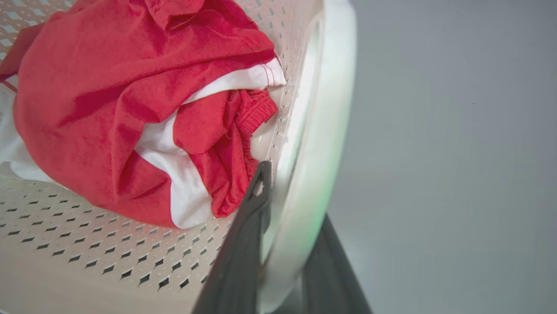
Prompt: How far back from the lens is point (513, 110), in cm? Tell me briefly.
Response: Seen from the camera, point (513, 110) lies at a depth of 36.4 centimeters.

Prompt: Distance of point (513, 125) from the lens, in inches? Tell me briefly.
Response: In camera coordinates, point (513, 125) has a depth of 14.4 inches.

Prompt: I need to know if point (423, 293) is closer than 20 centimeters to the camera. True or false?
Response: false

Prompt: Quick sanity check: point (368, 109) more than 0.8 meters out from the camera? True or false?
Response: false

